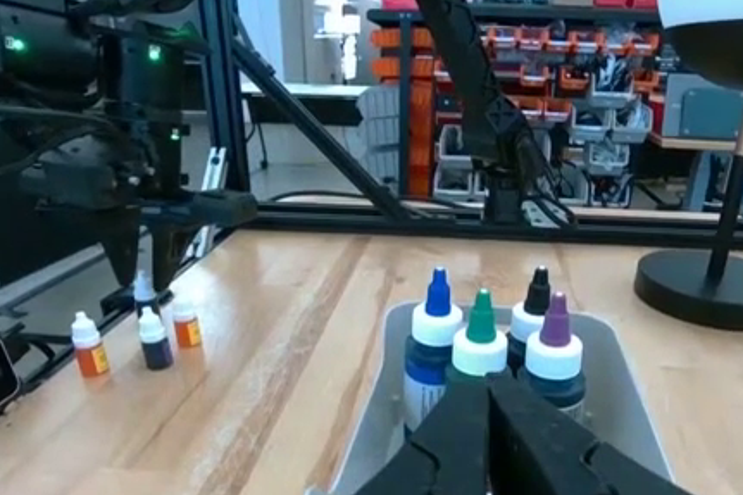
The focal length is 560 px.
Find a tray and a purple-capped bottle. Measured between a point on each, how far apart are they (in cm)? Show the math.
Tray: pixel (618, 418), depth ≈ 28.8 cm
Purple-capped bottle: pixel (552, 373), depth ≈ 27.2 cm
Gap in the image plane ≈ 4.5 cm
Depth gap = 28.8 − 27.2 = 1.6 cm
Distance = √(gap in the image plane² + depth gap²) = √(4.5² + 1.6²) = 4.8 cm
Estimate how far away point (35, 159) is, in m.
0.391
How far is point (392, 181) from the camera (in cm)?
270.8
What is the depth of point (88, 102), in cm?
40.7
